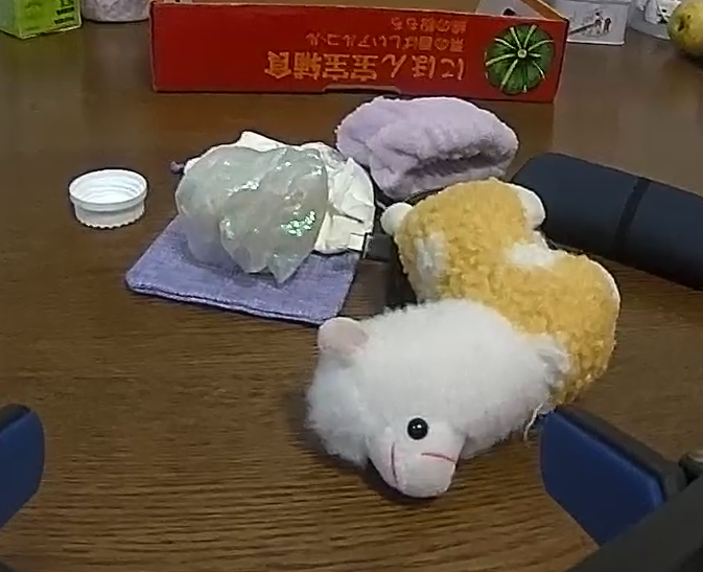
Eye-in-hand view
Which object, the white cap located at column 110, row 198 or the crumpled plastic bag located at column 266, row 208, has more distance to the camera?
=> The white cap
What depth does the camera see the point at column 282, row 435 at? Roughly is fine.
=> Approximately 275 millimetres
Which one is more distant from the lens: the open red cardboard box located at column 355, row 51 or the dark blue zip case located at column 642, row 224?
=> The open red cardboard box
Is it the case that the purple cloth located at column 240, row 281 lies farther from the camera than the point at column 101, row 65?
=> No
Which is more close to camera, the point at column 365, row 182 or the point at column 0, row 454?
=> The point at column 0, row 454
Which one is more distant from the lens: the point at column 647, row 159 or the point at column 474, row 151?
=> The point at column 647, row 159
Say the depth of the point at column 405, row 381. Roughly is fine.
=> Approximately 245 millimetres
